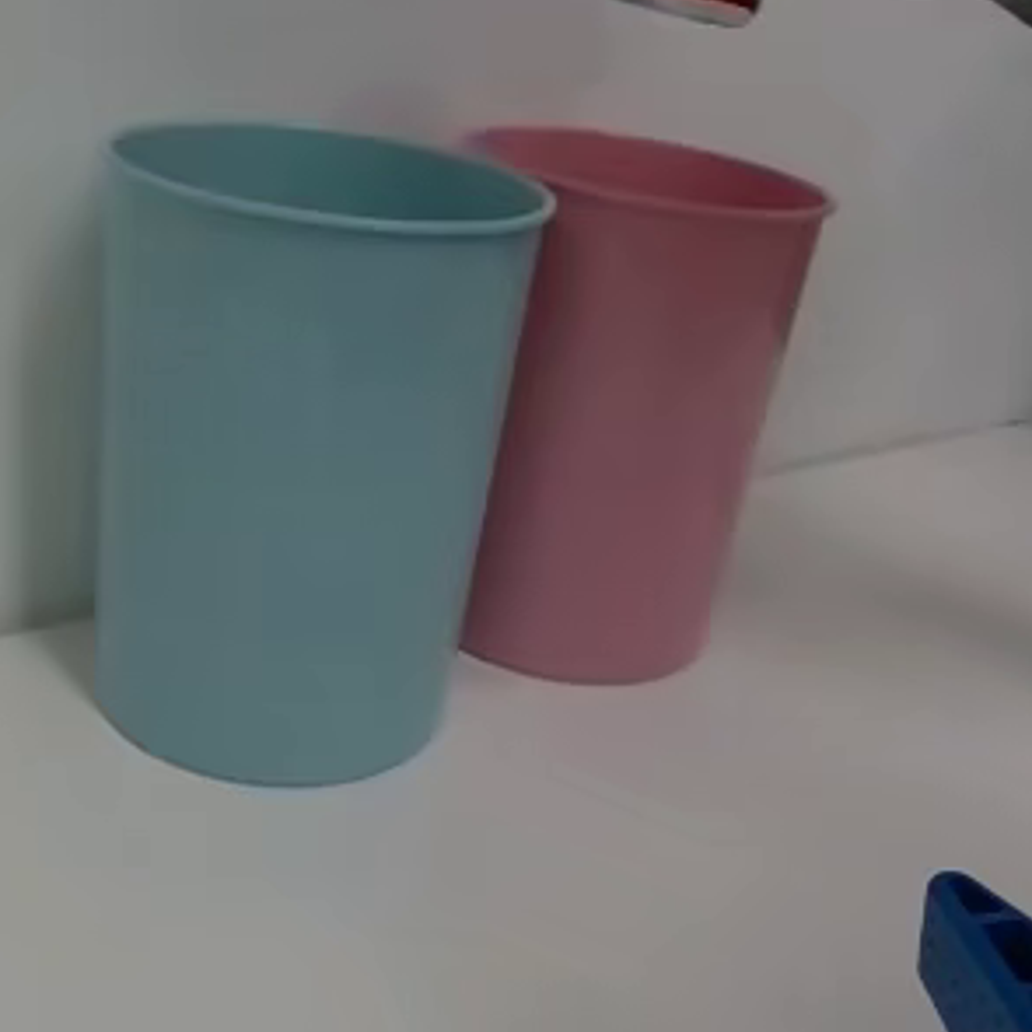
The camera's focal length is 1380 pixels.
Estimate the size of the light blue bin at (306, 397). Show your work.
Real size: about 26.6 cm
Edges: (236, 779), (338, 133)
Size in pixels = sqrt((338 - 236)^2 + (779 - 133)^2) = 654 px
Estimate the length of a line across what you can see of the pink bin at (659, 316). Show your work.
Real size: about 25.1 cm
Edges: (641, 678), (653, 143)
Size in pixels = sqrt((653 - 641)^2 + (678 - 143)^2) = 535 px
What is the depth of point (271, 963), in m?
0.412
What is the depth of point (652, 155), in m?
0.645
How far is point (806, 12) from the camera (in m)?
0.732
